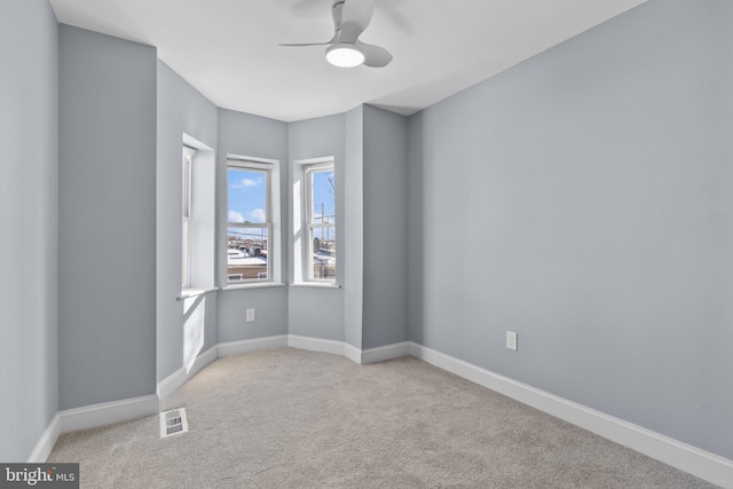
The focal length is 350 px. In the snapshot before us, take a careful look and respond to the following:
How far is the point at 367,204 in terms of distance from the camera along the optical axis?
3.53 metres

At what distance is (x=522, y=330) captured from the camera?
264cm

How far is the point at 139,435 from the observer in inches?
85.0

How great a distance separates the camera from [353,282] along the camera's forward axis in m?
3.63

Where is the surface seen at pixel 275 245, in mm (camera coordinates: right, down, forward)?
(-1033, 13, 4023)

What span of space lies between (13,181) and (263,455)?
1811 mm

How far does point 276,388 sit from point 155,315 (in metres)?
1.07

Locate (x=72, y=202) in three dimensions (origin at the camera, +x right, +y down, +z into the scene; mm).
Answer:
(-1842, -266, 2225)

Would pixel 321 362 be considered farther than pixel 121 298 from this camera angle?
Yes

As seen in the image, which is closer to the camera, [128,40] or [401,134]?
[128,40]

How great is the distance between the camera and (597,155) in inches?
86.6

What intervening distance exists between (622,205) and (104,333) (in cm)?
331

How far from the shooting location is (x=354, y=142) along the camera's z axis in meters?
3.60

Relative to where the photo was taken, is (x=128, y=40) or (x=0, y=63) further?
(x=128, y=40)

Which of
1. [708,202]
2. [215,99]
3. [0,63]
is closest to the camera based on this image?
[0,63]

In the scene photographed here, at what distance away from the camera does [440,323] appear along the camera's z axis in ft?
11.1

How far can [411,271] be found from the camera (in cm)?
375

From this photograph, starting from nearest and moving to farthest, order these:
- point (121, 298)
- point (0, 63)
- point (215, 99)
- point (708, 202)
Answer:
point (0, 63) < point (708, 202) < point (121, 298) < point (215, 99)

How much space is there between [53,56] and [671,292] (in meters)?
3.73

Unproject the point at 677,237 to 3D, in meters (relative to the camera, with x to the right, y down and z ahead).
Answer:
(1.63, -0.04, 1.86)

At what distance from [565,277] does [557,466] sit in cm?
112

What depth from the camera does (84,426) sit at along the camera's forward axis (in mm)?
2230

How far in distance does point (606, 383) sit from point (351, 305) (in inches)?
87.1
